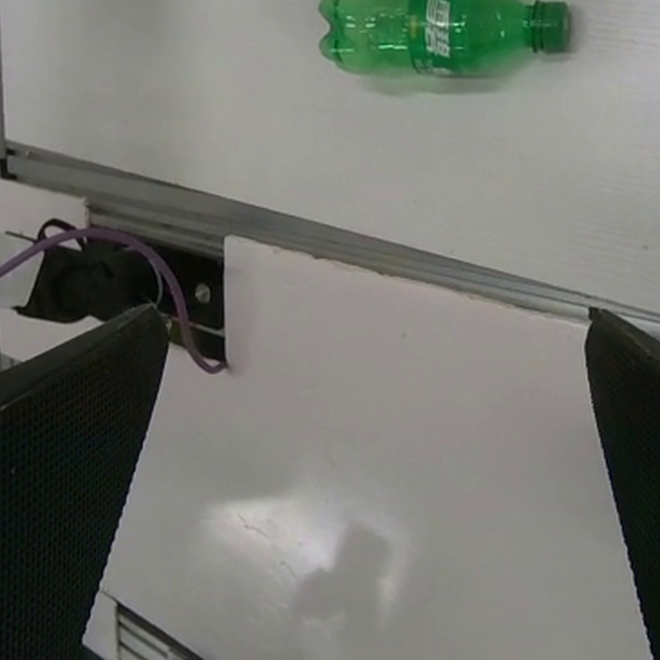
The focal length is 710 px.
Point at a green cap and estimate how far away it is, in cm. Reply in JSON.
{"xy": [550, 13], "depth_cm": 43.2}
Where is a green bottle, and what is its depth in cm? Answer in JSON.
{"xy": [452, 26], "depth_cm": 43.3}
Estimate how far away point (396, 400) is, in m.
0.570
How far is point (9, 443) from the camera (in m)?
0.092
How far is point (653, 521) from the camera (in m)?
0.109
